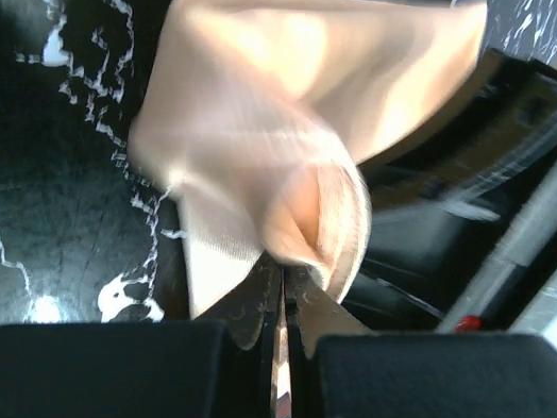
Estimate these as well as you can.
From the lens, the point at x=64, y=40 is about 0.102 metres away.
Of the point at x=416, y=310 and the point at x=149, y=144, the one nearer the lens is the point at x=149, y=144.
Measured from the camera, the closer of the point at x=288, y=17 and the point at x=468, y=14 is the point at x=288, y=17.
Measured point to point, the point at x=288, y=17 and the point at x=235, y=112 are 0.046 metres apart.
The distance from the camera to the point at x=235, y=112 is 0.114 metres.
